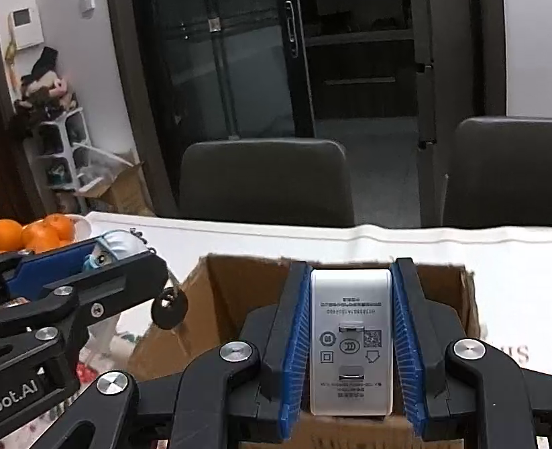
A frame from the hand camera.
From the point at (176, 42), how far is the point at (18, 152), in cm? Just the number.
97.3
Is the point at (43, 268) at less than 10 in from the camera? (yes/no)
Yes
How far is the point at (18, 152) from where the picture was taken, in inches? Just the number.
68.8
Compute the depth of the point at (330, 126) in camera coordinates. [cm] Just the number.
335.0
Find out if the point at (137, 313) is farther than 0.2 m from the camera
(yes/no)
Yes
